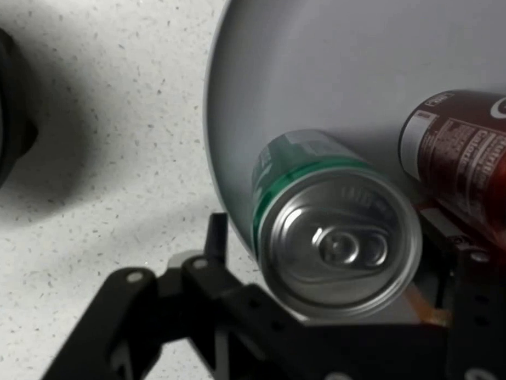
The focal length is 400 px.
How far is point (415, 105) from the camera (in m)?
0.219
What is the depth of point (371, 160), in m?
0.228
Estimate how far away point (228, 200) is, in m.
0.225
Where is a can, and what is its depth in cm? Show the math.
Location: (336, 240)
Edge pixels: (253, 223), (419, 224)
Apparent size = sqrt((419 - 253)**2 + (224 - 223)**2) = 166 px
True size ~ 5.6 cm
Distance = focal length * true size / apparent size = 400 * 5.6 / 166 = 13.5 cm
